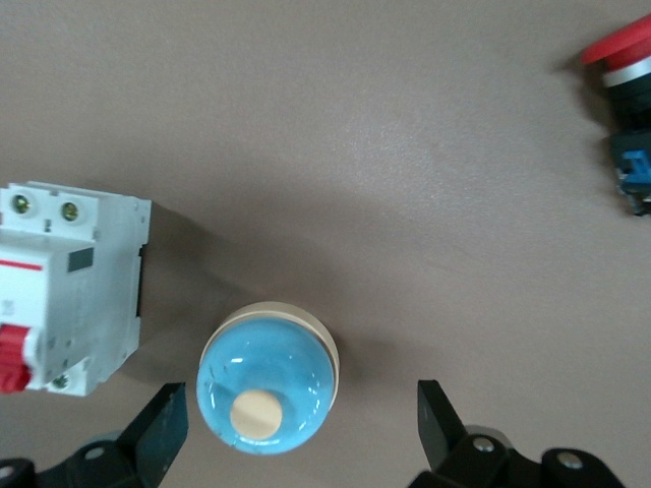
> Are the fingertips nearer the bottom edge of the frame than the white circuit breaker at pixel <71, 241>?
Yes.
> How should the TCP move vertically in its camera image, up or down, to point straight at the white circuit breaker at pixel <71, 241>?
Up.
